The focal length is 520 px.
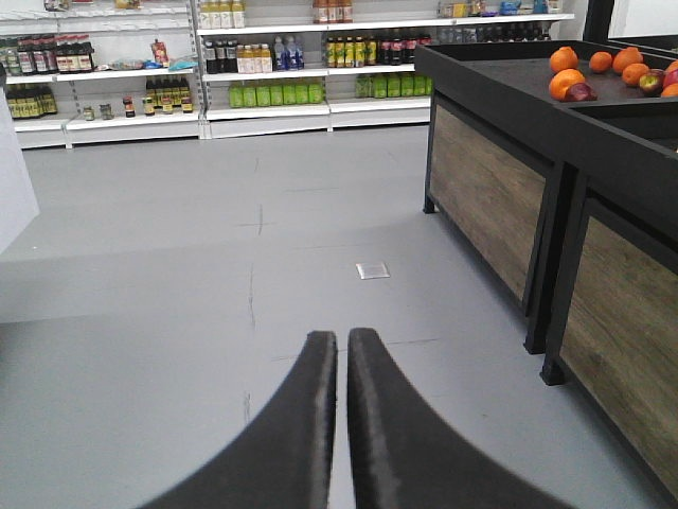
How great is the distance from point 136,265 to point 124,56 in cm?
243.1

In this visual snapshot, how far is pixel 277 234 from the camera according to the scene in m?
2.394

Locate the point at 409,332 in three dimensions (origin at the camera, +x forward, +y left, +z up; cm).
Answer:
(169.9, -23.5, -30.7)

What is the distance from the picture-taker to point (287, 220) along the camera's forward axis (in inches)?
99.81

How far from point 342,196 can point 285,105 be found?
1525mm

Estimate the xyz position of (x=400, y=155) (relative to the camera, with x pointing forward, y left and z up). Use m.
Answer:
(3.397, -0.415, 0.533)

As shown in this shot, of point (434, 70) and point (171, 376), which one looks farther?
point (434, 70)

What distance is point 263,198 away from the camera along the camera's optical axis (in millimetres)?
2797

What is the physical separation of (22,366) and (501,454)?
1.400 metres

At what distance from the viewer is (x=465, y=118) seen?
1918 millimetres

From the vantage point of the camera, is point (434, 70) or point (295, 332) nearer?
point (295, 332)

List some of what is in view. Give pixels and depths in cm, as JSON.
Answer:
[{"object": "produce stand", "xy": [481, 190], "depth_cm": 183.4}]

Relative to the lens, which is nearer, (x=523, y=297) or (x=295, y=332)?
(x=523, y=297)

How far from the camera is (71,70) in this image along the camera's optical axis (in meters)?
3.677

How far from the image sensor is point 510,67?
2.069 metres

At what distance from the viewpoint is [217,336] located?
1.716 metres

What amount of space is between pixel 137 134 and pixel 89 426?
111.93 inches

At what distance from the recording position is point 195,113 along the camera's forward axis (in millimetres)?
3888
